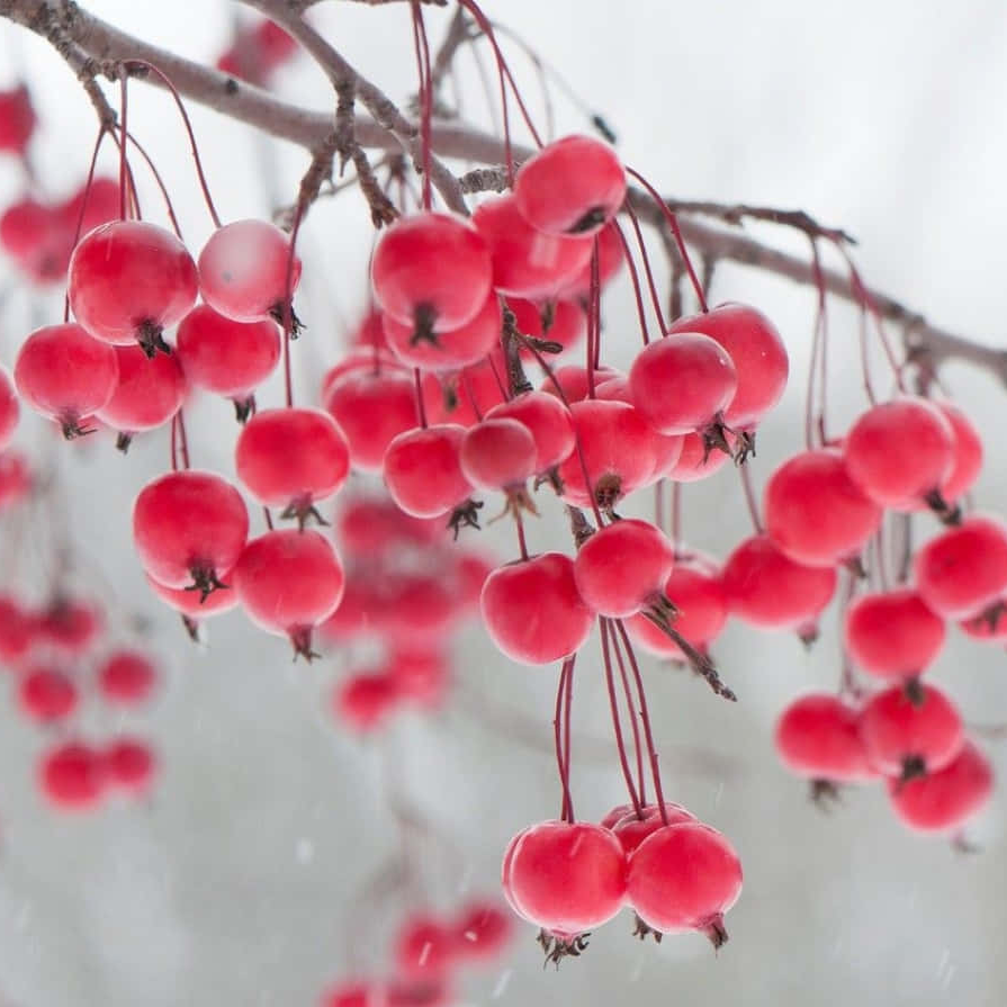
grip width for the crabapple near (818, 510): 12 mm
the light red fruit near (431, 271)_width: 10 mm
width across the pale berry near (290, 583): 12 mm
the pink berry near (685, 881)_width: 12 mm
